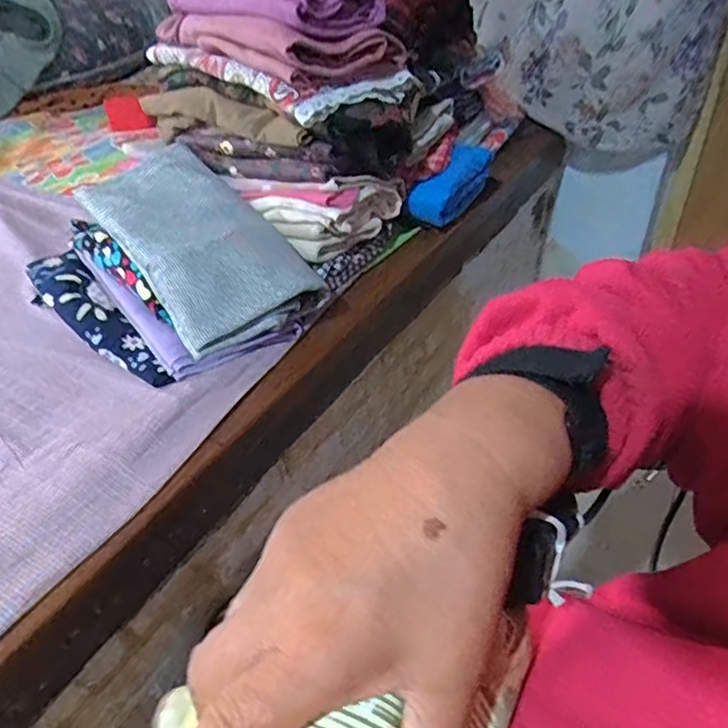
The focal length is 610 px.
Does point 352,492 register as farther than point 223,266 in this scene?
No

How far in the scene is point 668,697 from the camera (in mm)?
215

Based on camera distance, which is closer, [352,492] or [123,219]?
[352,492]

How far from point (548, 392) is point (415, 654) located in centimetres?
11.2

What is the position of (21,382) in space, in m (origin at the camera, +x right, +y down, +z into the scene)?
(-0.340, 0.019, 0.606)

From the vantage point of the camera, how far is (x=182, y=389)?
1.920ft

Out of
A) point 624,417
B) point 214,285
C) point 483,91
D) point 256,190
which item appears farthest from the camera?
point 483,91

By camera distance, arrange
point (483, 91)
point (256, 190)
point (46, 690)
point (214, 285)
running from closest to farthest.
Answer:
point (46, 690), point (214, 285), point (256, 190), point (483, 91)

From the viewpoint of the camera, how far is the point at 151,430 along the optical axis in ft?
1.78

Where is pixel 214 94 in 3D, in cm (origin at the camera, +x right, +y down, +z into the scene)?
(-18.0, -32.6, 74.0)

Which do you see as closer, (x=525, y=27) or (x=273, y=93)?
(x=273, y=93)

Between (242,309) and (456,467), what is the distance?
1.382ft

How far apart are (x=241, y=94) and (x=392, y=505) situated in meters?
0.65

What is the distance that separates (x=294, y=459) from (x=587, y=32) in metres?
1.23

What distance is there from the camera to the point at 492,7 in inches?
56.26

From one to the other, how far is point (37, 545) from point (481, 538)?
381 mm

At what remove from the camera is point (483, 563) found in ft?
0.69

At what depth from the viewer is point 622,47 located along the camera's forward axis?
50.30 inches

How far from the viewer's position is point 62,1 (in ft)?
5.30

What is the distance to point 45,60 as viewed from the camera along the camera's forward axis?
146.8 cm

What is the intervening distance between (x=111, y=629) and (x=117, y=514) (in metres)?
0.10

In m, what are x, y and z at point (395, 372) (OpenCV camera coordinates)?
(0.050, 0.014, 0.984)

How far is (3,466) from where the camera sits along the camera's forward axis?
520 mm
